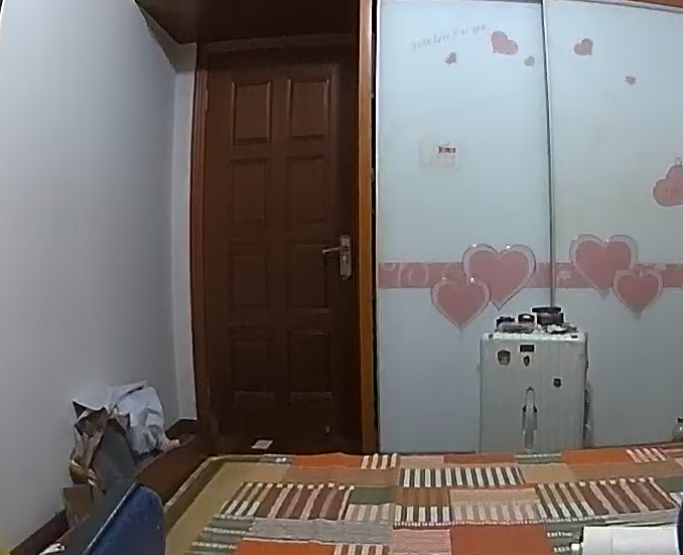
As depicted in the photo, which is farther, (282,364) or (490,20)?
(282,364)

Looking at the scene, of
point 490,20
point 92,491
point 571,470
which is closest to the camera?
point 571,470

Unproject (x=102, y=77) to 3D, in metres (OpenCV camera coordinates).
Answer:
(-0.960, -0.788, 2.235)

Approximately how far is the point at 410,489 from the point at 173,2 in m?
2.282

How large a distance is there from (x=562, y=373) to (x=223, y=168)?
195.4 centimetres

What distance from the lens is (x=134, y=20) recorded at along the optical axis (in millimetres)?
2489

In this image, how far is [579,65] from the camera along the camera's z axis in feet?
7.550

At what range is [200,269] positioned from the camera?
121.14 inches

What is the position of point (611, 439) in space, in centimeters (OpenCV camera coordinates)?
(109.1, 66.0, 228.9)

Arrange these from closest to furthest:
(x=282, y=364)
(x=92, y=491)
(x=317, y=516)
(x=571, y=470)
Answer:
(x=317, y=516), (x=571, y=470), (x=92, y=491), (x=282, y=364)

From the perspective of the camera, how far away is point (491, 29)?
2.345 meters

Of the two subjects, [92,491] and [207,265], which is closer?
[92,491]

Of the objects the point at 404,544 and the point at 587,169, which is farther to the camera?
the point at 587,169

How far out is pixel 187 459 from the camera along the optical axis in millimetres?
1410

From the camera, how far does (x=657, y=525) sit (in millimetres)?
1009

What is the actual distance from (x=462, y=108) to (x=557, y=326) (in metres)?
0.944

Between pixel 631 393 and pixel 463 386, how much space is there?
696 mm

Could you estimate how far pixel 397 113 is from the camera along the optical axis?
240.3cm

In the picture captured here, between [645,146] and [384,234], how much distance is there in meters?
1.133

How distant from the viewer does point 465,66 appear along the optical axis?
7.755 feet

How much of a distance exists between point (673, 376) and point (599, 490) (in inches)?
51.41

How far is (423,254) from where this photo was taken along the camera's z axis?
2.396 metres

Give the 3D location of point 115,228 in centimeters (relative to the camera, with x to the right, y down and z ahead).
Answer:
(-93.3, -20.7, 242.8)
